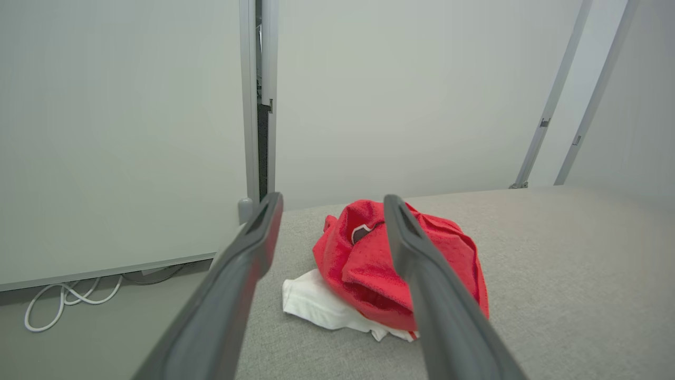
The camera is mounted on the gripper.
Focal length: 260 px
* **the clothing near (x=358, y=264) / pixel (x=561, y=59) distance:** 121.2 cm
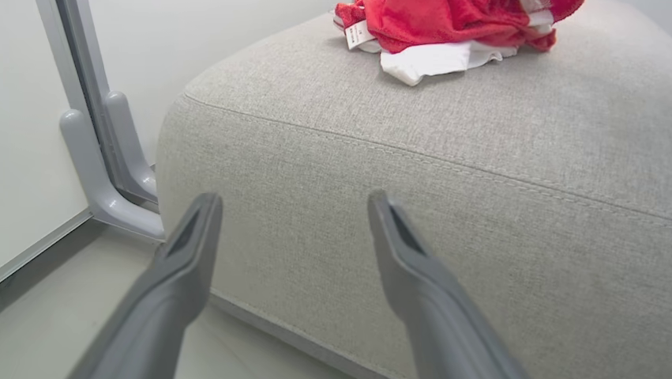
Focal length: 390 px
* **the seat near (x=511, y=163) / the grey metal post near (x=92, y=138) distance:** 59.1 cm
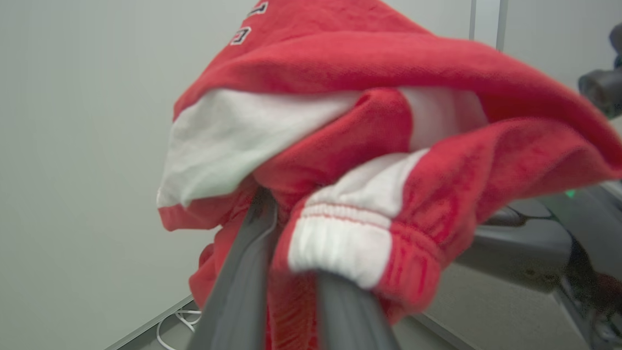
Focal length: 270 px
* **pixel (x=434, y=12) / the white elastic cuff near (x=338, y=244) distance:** 127.5 cm
